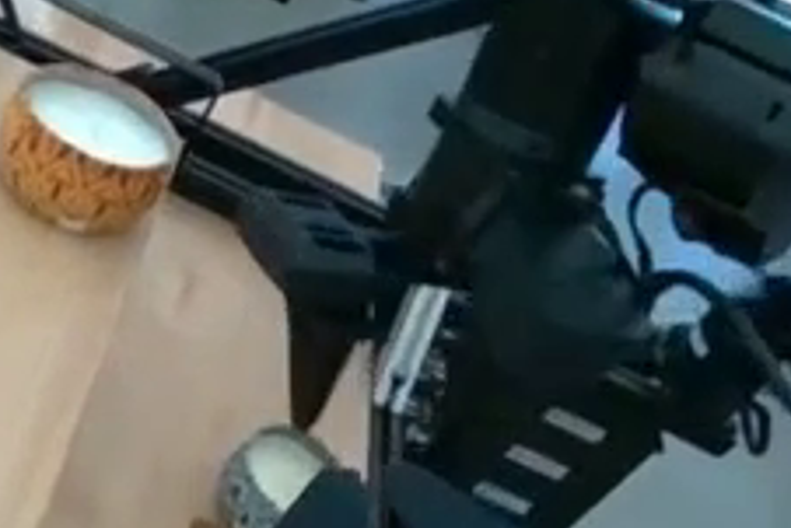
Would you mind estimating how wide the small orange-patterned bowl at pixel column 89, row 138 is?
About 6 cm.

What's the range from the camera to the small orange-patterned bowl at pixel column 89, row 138?
I'd estimate 39 cm.

